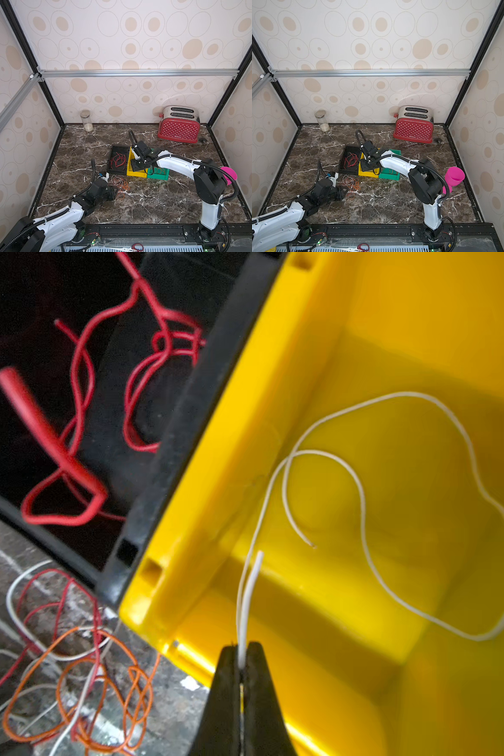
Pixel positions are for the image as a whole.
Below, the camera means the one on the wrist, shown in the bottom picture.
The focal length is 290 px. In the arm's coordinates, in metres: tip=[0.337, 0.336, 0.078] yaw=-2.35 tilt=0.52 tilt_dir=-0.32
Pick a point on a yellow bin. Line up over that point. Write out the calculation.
Yellow bin: pixel (411, 327)
Going straight down, the gripper lands at: (271, 598)
Gap right in the image ≈ 0.059 m
Gap up in the image ≈ 0.112 m
Image right, in the arm's axes = (cos(yaw), sin(yaw)) = (cos(-2.35), sin(-2.35)) = (-0.703, -0.711)
Image up, in the arm's axes = (-sin(yaw), cos(yaw)) = (0.711, -0.703)
Move = gap right · image right + gap up · image up = 0.059 · (-0.703, -0.711) + 0.112 · (0.711, -0.703) = (0.038, -0.121) m
Target = tip + move = (0.337, 0.336) + (0.038, -0.121) = (0.375, 0.215) m
Length of the move = √(0.038² + (-0.121)²) = 0.127 m
Lined up before moving (within 0.02 m)? 0.127 ≥ 0.02, so no
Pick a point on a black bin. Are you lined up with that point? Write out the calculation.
Black bin: pixel (188, 427)
Going straight down, the gripper lands at: (271, 598)
Gap right in the image ≈ -0.012 m
Gap up in the image ≈ 0.069 m
Image right, in the arm's axes = (cos(yaw), sin(yaw)) = (cos(-2.35), sin(-2.35)) = (-0.703, -0.711)
Image up, in the arm's axes = (-sin(yaw), cos(yaw)) = (0.711, -0.703)
Move = gap right · image right + gap up · image up = -0.012 · (-0.703, -0.711) + 0.069 · (0.711, -0.703) = (0.057, -0.040) m
Target = tip + move = (0.337, 0.336) + (0.057, -0.040) = (0.394, 0.296) m
Length of the move = √(0.057² + (-0.040)²) = 0.070 m
Lined up (within 0.02 m)? 0.070 ≥ 0.02, so no
